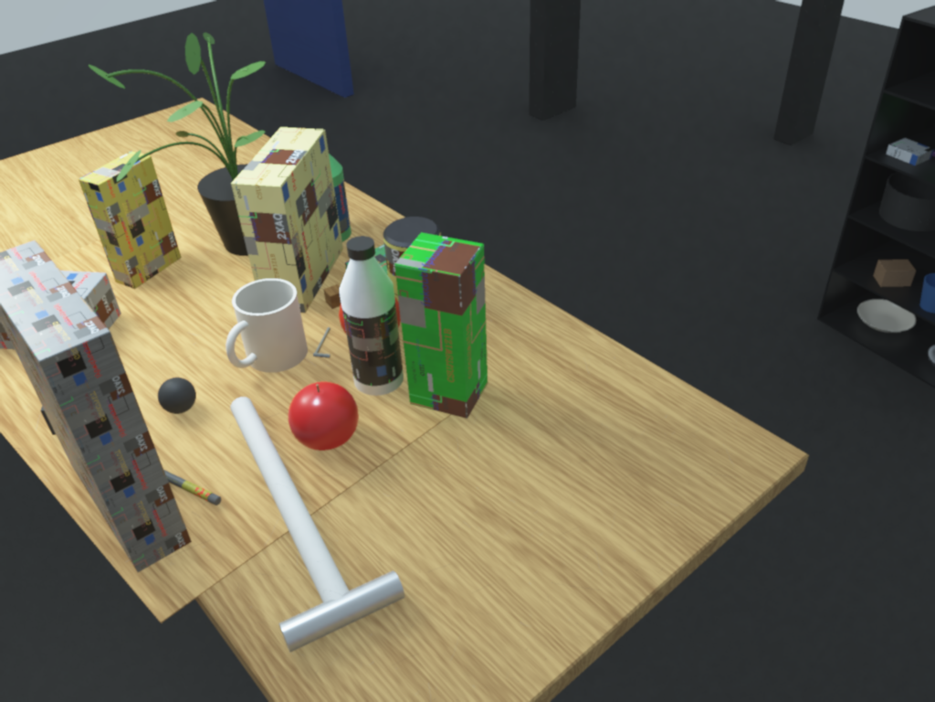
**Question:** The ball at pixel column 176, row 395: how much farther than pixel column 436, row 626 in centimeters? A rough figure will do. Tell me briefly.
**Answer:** It's 20 cm deeper.

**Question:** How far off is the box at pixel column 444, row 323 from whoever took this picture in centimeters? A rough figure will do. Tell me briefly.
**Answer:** I'd say 87 cm.

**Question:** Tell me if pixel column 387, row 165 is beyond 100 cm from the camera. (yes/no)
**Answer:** yes

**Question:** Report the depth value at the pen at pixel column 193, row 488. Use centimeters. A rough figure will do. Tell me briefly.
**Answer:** Approximately 87 cm.

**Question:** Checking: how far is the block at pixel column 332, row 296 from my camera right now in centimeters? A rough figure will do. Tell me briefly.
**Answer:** It's about 112 cm away.

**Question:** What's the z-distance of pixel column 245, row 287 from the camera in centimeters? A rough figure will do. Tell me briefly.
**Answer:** 102 cm from the camera.

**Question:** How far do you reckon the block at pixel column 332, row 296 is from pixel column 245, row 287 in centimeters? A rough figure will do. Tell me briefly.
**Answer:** My estimate is 14 cm.

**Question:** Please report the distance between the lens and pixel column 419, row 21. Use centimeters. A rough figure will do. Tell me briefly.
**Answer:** I'd say 491 cm.

